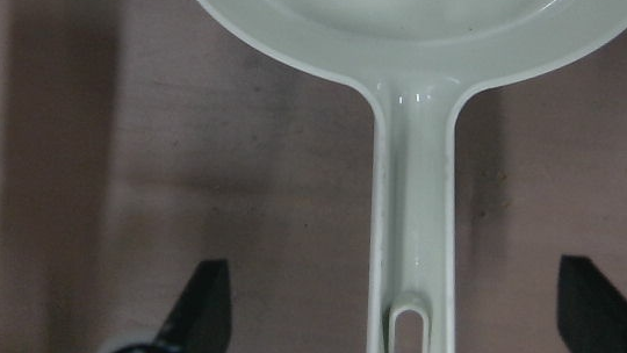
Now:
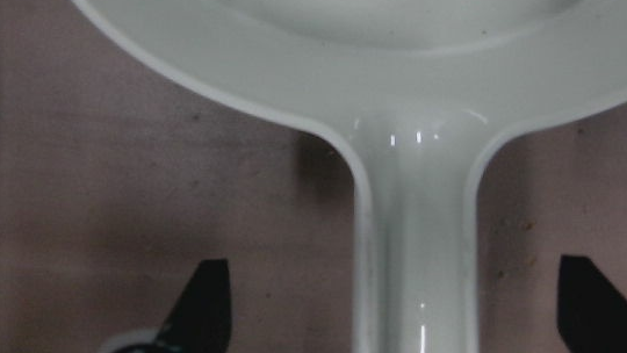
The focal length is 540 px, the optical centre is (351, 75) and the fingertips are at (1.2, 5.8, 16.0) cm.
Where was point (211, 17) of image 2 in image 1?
[274, 14]
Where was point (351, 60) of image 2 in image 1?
[372, 47]
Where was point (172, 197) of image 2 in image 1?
[237, 148]
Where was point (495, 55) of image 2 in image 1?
[477, 45]
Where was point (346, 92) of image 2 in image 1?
[369, 66]
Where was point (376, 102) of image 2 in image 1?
[391, 72]
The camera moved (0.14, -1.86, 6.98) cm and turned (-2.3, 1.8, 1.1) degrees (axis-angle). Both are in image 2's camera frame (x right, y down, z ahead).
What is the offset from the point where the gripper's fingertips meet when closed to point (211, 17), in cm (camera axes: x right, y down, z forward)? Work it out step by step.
Same point in image 1: (274, 14)
Lens distortion: small
With the camera's turn undone = (274, 14) rotated by (2.3, -1.8, -1.1) degrees = (255, -7)
Disparity in x = 255 - 211 = 44 px
Pixels from centre = 255 - 351 = -96 px
Depth = (focal length · move right - pixels from centre · move ahead) / disparity = (540 · 0.14 - (-96) · 6.98) / 44 = (75.6 - (-670.08)) / 44 = 745.68 / 44 = 16.9 cm
Right of the camera = (x - centre x) · depth / focal length = (211 - 351) · 16.9 / 540 = -4.4 cm
Down from the camera = (y - centre y) · depth / focal length = (17 - 75) · 16.9 / 540 = -1.8 cm
From the fingertips = (right, down, depth) - fingertips = (-4.4, -1.8, 16.9) - (1.2, 5.8, 16.0) = (-5.6, -7.6, 0.9) cm
Would the fingertips close on that exact spot? no
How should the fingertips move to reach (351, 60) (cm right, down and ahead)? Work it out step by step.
Same point in image 1: (372, 47)
Lens distortion: small
With the camera's turn undone = (372, 47) rotated by (2.3, -1.8, -1.1) degrees = (354, 25)
Disparity in y = 25 - 60 = -35 px
Pixels from centre = 25 - 75 = -50 px
Depth = (focal length · move down - pixels from centre · move ahead) / disparity = (540 · (-1.86) - (-50) · 6.98) / (-35) = (-1004.4 - (-349)) / (-35) = -655.4 / (-35) = 18.7 cm
Right of the camera = (x - centre x) · depth / focal length = (351 - 351) · 18.7 / 540 = 0.0 cm
Down from the camera = (y - centre y) · depth / focal length = (60 - 75) · 18.7 / 540 = -0.5 cm
From the fingertips = (right, down, depth) - fingertips = (0.0, -0.5, 18.7) - (1.2, 5.8, 16.0) = (-1.2, -6.3, 2.7) cm
Would the fingertips close on that exact spot? no
